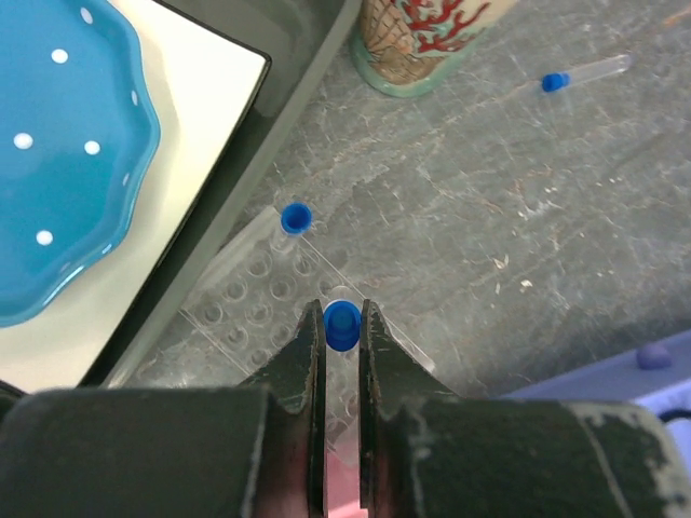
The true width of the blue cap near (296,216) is 0.013m.
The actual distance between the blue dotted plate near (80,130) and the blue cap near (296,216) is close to 0.117m.
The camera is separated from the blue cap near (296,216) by 0.187m.
